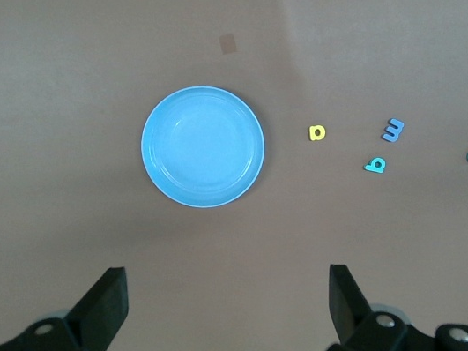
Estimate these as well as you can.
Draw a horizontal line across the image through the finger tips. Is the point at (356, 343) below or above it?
below

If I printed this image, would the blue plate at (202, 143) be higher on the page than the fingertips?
yes

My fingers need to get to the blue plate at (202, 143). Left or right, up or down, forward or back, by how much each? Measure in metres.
0.072 m left, 0.027 m up and 0.407 m forward

